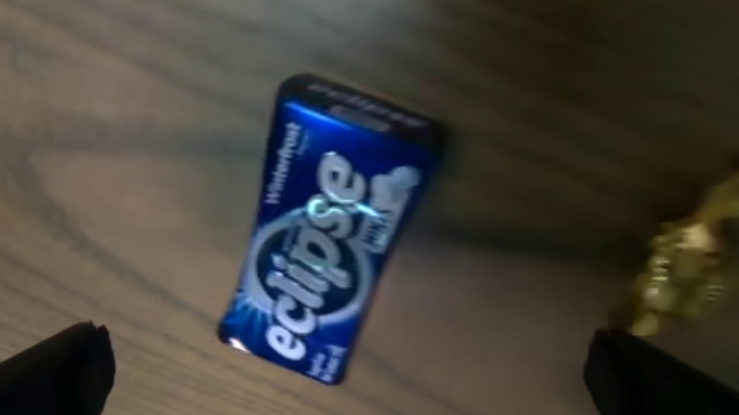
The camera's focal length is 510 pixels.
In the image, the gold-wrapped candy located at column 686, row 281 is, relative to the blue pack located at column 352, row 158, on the right.
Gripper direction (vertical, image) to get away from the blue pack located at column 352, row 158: down.
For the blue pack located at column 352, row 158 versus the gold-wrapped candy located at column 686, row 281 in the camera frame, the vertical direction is up.
